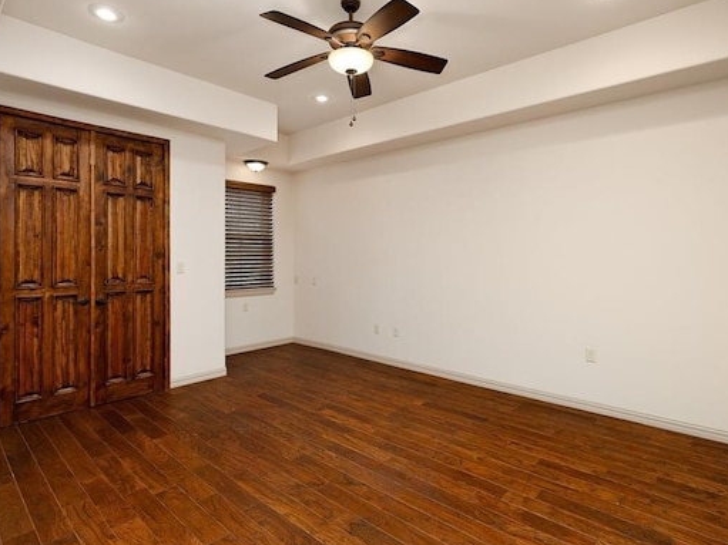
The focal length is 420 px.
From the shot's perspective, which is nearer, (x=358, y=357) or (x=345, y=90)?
(x=345, y=90)

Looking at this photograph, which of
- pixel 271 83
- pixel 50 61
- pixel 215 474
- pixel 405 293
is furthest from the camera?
pixel 405 293

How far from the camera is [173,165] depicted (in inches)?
167

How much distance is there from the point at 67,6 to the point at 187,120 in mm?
1240

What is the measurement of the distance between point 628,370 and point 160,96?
467 centimetres

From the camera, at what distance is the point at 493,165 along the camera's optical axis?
4225mm

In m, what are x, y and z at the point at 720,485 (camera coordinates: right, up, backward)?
(2.09, -1.25, -2.45)

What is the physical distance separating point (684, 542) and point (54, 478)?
11.2 feet

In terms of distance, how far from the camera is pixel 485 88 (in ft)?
12.5

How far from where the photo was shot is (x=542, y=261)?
393 cm

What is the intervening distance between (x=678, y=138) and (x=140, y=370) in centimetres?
508

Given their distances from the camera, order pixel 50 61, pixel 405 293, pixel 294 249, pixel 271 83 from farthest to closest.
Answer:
pixel 294 249 → pixel 405 293 → pixel 271 83 → pixel 50 61

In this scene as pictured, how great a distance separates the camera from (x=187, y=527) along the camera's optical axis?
2.13m

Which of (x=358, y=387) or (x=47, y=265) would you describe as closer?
(x=47, y=265)

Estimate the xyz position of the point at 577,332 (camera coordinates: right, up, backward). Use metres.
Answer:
(1.91, -0.53, -3.72)

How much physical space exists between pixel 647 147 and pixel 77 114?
187 inches

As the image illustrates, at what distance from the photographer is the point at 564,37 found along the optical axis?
317 centimetres

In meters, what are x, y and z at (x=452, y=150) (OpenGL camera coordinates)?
(0.97, 1.35, -4.54)

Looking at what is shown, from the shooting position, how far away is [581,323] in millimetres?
3691

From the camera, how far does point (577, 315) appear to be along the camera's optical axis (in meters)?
3.71

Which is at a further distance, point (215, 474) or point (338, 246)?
point (338, 246)

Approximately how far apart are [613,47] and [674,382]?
2599 millimetres

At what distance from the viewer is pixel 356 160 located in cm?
555
